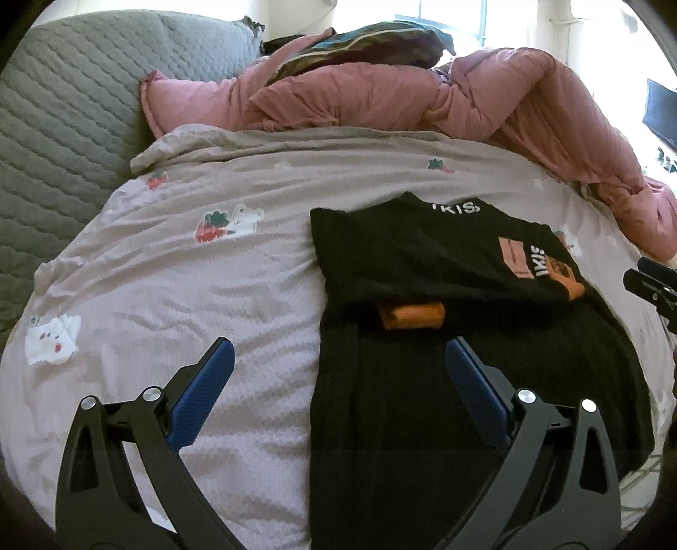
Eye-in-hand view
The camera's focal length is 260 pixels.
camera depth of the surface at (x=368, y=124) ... 52.4cm.
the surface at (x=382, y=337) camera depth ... 20.6cm.
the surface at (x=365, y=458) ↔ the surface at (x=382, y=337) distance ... 10.1cm.
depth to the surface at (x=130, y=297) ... 23.0cm.
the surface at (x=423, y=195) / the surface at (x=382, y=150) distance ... 18.8cm.
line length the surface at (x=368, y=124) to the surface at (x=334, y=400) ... 55.9cm.
